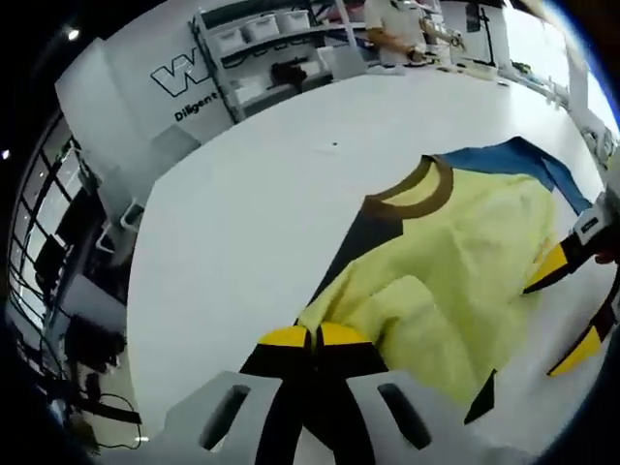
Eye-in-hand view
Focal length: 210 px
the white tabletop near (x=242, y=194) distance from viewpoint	32.1 centimetres.
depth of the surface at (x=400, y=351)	10.9 centimetres.
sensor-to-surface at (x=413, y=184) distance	22.2 centimetres.
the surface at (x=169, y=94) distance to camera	141.2 centimetres.
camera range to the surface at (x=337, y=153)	31.9 centimetres.
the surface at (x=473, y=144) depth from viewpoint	25.0 centimetres.
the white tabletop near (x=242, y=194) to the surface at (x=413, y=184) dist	25.7 centimetres.
